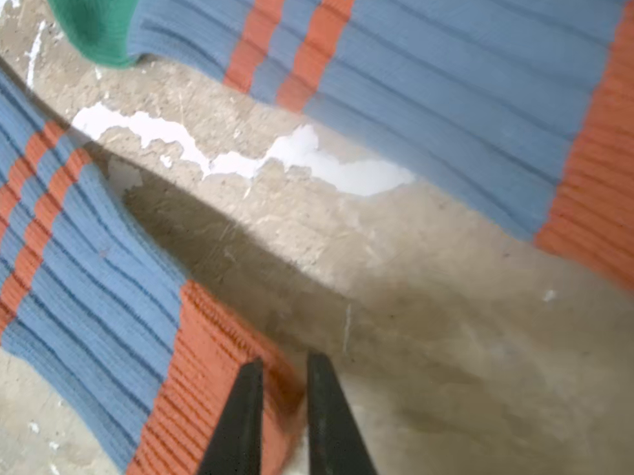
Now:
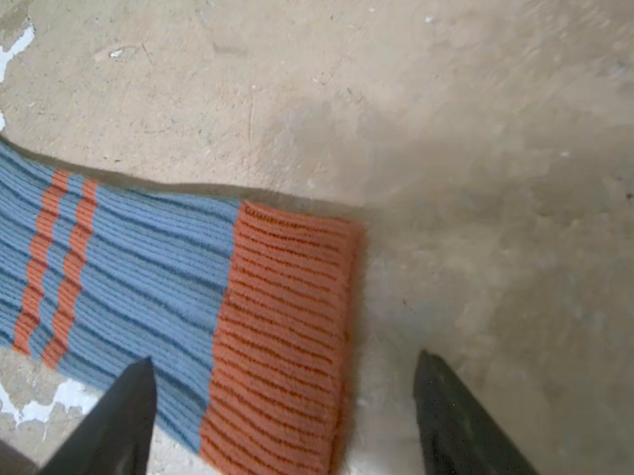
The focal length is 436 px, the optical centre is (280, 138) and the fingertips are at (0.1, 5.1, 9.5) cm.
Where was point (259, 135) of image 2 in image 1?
out of view
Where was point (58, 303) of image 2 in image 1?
[308, 33]
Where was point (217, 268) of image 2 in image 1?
[602, 17]
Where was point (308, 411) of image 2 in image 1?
out of view
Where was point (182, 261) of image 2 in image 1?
[540, 1]
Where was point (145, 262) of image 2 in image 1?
out of view
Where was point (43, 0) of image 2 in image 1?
out of view
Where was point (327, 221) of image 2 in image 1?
out of view
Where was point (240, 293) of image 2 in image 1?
out of view
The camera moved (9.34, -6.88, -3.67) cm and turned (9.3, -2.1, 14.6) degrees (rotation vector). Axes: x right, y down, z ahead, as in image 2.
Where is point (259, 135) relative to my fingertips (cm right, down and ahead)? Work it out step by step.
Same point in image 1: out of view, so can't triangulate
Depth ≈ 15.1 cm
Right of the camera = (x - centre x) · depth / focal length = (259 - 280) · 15.1 / 436 = -0.7 cm
Down from the camera = (y - centre y) · depth / focal length = (135 - 138) · 15.1 / 436 = -0.1 cm
From the fingertips = (right, down, depth) - fingertips = (-0.7, -0.1, 15.1) - (0.1, 5.1, 9.5) = (-0.8, -5.2, 5.6) cm
Is that point where the fingertips would close? no
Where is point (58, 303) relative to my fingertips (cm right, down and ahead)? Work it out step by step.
Same point in image 1: (308, 33)
Lens distortion: small
With the camera's turn undone = (308, 33) rotated by (-9.3, 2.1, -14.6) degrees = (305, 99)
Parallax in x = 305 - 58 = 247 px
Pixels from centre = 305 - 280 = 25 px
Depth = (focal length · move right - pixels from centre · move ahead) / parallax = (436 · 9.34 - 25 · (-3.67)) / 247 = (4072.24 - (-91.75)) / 247 = 4163.99 / 247 = 16.9 cm
Right of the camera ≈ -8.7 cm
Down from the camera ≈ 5.9 cm
From the fingertips = (right, down, depth) - fingertips = (-8.7, 5.9, 16.9) - (0.1, 5.1, 9.5) = (-8.8, 0.8, 7.4) cm
Is that point where the fingertips would close? no
